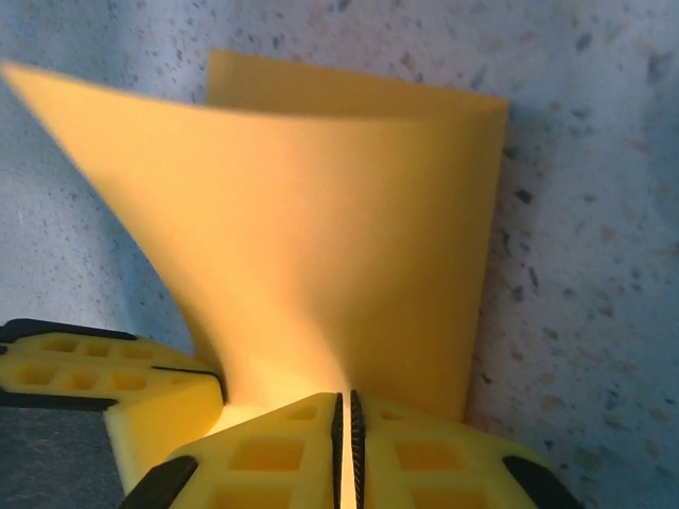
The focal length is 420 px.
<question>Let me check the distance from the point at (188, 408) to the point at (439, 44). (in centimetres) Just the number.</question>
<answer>11.9</answer>
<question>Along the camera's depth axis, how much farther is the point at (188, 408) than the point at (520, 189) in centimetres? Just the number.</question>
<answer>5.9</answer>
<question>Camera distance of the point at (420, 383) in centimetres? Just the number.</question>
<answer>8.3</answer>
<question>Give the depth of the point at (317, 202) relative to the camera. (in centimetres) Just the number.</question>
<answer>8.2</answer>
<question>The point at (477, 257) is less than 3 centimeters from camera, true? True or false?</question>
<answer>false</answer>
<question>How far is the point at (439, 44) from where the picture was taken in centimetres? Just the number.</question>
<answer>7.2</answer>
